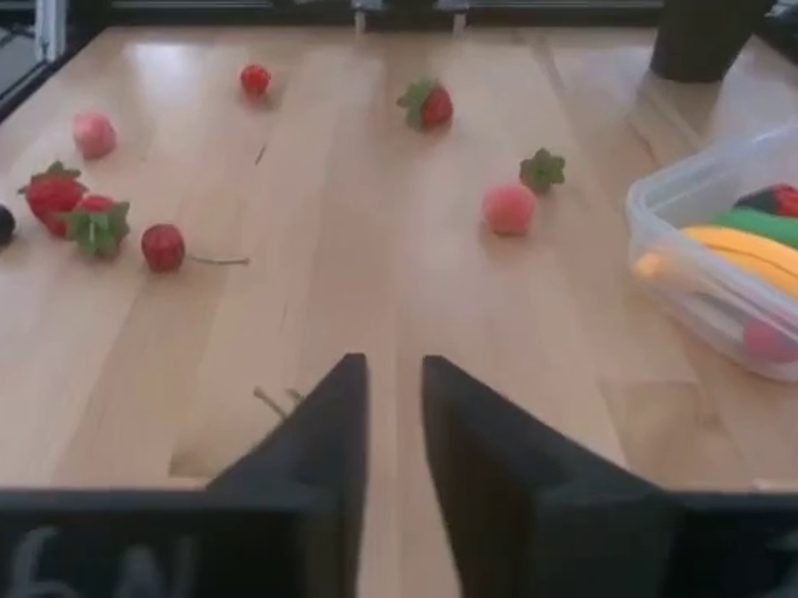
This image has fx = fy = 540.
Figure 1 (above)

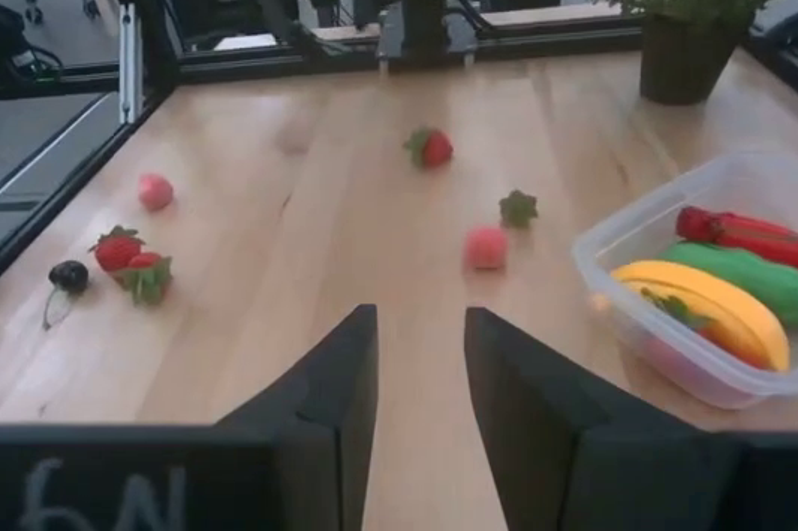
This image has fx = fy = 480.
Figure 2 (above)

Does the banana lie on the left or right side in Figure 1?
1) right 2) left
1)
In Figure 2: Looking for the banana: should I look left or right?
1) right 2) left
1)
